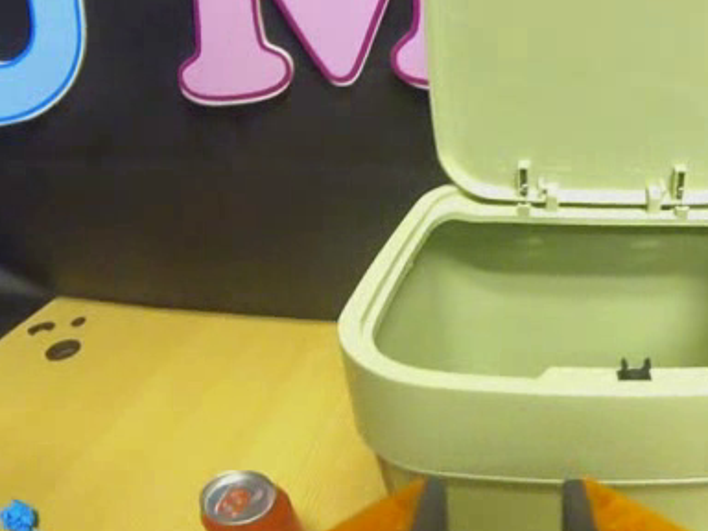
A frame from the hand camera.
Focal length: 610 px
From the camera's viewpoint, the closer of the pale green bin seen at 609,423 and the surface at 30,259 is the pale green bin seen at 609,423.
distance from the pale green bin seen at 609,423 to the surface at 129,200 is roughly 24.2 inches
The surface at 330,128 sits 20.6 inches from the camera.
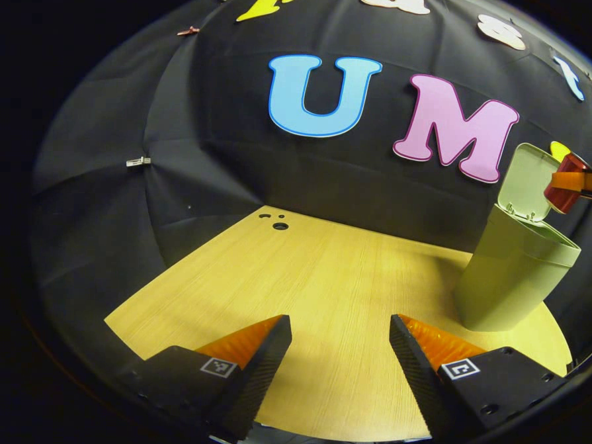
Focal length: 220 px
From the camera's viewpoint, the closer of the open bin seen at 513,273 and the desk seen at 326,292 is the open bin.
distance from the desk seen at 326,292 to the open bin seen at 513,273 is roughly 15.3 inches
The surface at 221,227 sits 33.9 inches from the camera.
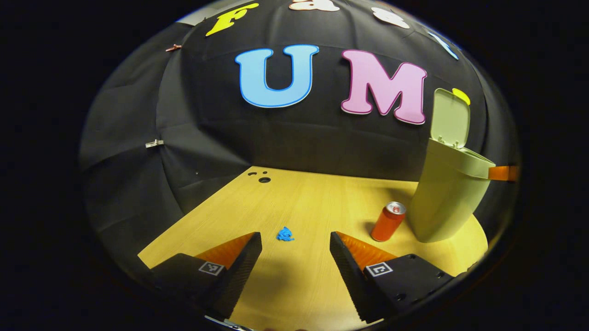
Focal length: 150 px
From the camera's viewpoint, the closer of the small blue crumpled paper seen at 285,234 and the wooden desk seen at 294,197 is the small blue crumpled paper.
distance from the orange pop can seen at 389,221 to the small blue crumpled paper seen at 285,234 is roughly 9.9 inches
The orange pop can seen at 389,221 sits 10.6 inches from the camera.
